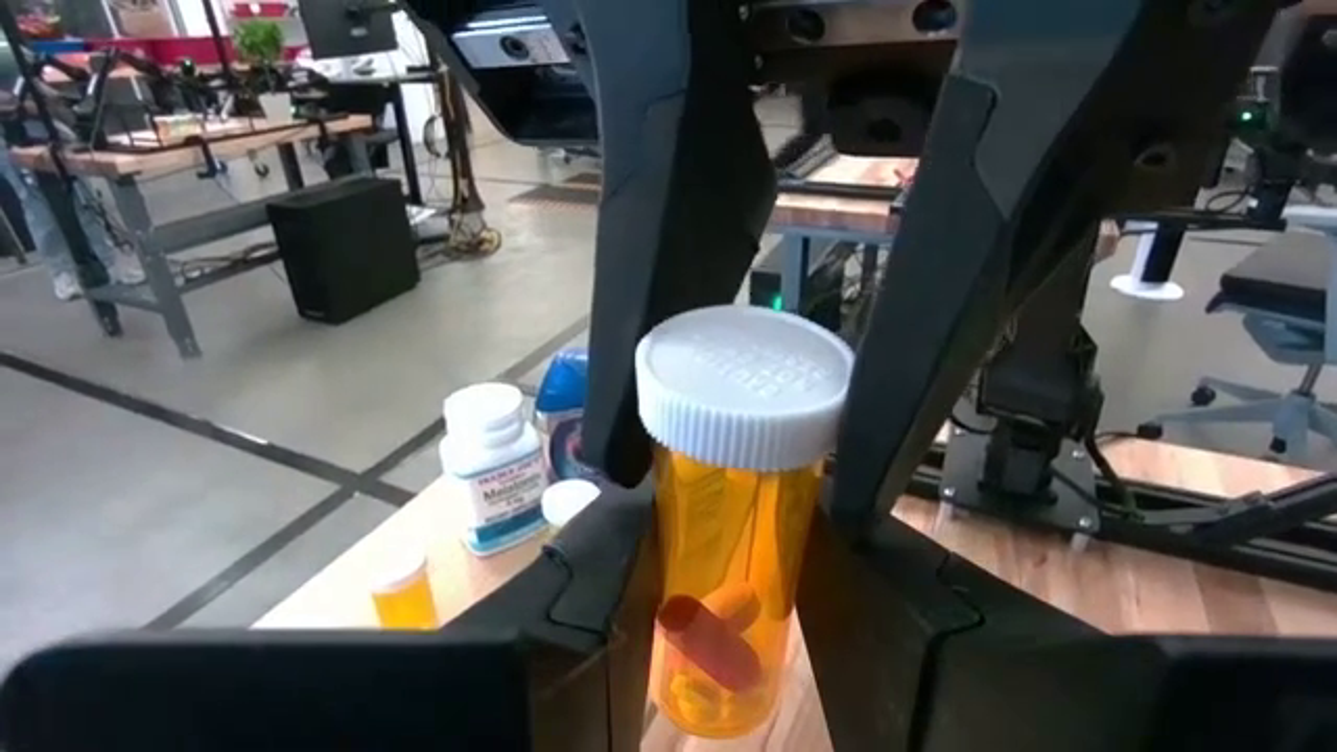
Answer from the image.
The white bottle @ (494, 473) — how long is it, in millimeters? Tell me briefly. It measures roughly 89 mm.
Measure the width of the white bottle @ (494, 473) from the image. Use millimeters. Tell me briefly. 50 mm wide.
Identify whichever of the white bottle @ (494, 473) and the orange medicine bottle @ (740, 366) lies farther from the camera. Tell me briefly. The white bottle.
